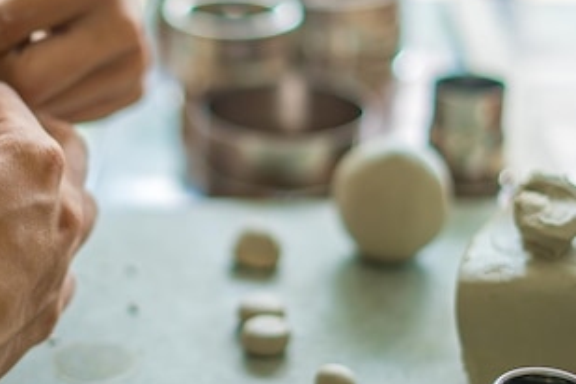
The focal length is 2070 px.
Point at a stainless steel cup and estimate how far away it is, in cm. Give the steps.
Pixel: (470, 129)
Edges: (463, 73), (476, 194)
Apparent span = sqrt((476 - 463)^2 + (194 - 73)^2) = 122 px
True span ≈ 5.9 cm
Depth = focal length * true span / apparent span = 2070 * 5.9 / 122 = 100.1 cm
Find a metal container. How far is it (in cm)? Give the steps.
Pixel: (269, 138)
Edges: (187, 150), (360, 125)
Apparent span = sqrt((360 - 187)^2 + (150 - 125)^2) = 175 px
True span ≈ 8.6 cm
Depth = focal length * true span / apparent span = 2070 * 8.6 / 175 = 101.7 cm
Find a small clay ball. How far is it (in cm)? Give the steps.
Pixel: (392, 198)
Edges: (379, 138), (405, 258)
Apparent span = sqrt((405 - 379)^2 + (258 - 138)^2) = 123 px
True span ≈ 5.4 cm
Depth = focal length * true span / apparent span = 2070 * 5.4 / 123 = 90.9 cm
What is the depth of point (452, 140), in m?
0.998
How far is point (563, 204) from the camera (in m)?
0.809
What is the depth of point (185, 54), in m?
1.062
